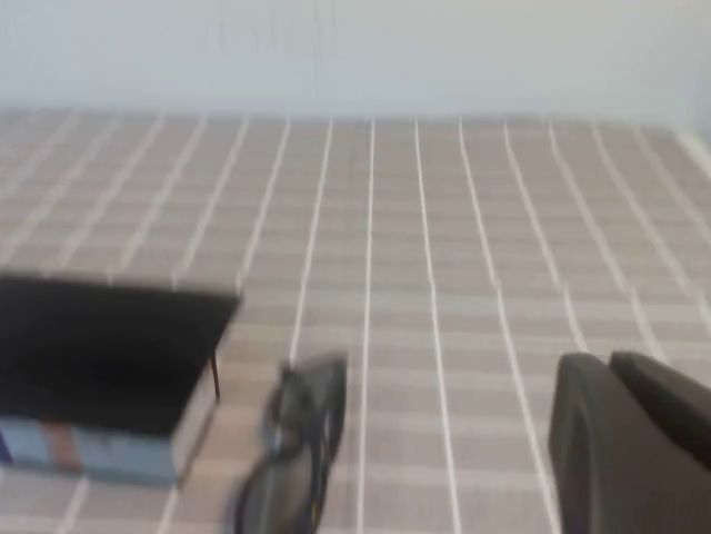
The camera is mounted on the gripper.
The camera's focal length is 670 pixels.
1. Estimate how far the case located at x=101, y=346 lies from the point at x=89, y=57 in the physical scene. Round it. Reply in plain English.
I get 49cm.
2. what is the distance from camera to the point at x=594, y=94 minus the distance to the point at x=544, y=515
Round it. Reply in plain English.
It's 40cm farther away.
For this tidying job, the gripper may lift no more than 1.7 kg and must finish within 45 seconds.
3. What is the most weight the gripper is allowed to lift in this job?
The gripper may lift at most 1.7 kg.
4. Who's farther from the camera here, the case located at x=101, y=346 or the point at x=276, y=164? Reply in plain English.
The point at x=276, y=164 is the more distant one.
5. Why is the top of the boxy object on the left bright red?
It isn't red; the top of that boxy object is black.
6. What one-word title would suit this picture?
Gridlines
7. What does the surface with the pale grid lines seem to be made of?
It looks like ceramic or stone-like tiles with pale joints between them.
